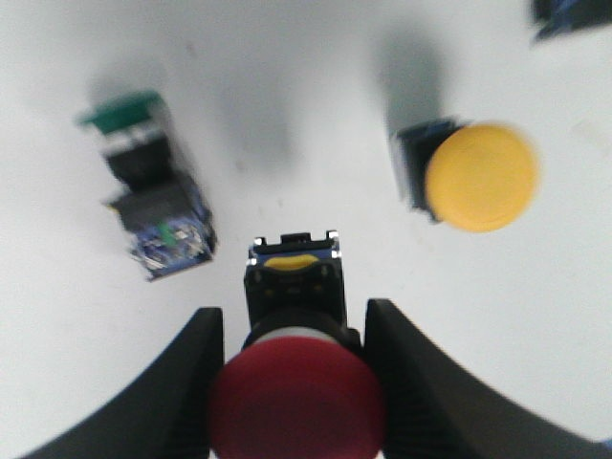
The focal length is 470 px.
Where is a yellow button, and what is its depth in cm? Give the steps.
Location: (481, 179)
Endpoints: (426, 177), (536, 177)
Span in the image = 536 - 426 = 110 px
True span ≈ 3.8 cm
Distance = focal length * true span / span in the image = 470 * 3.8 / 110 = 16.2 cm
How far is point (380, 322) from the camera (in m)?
0.108
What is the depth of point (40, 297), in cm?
24.1
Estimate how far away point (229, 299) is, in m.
0.248
